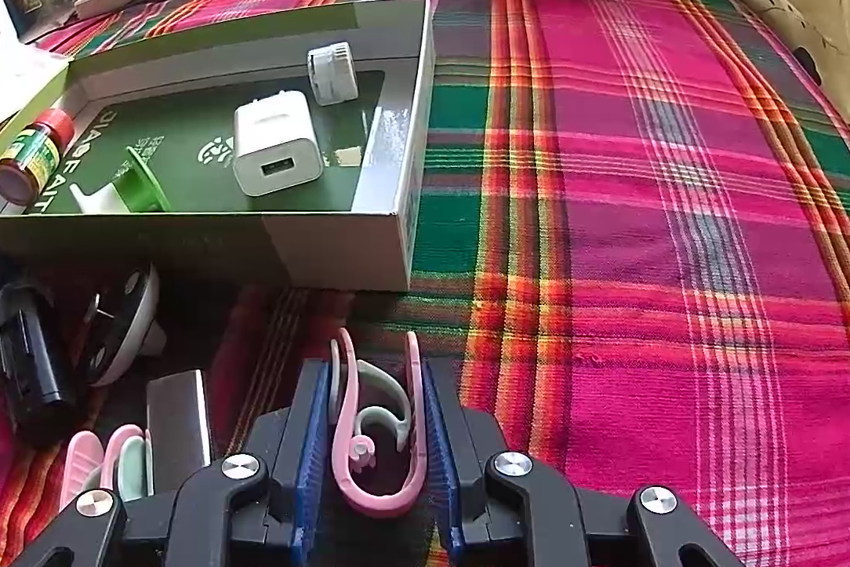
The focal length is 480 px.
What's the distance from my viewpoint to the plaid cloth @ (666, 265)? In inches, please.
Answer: Depth: 5.5 inches.
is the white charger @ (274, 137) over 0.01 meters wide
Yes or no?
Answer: yes
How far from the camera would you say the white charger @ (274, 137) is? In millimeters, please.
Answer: It's about 176 millimeters away.
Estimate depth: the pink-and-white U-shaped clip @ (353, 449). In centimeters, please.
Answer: Close to 10.7 centimeters.
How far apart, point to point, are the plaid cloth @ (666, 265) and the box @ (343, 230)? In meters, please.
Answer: ~0.106 meters
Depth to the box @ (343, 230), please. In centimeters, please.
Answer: 13.0 centimeters from the camera.
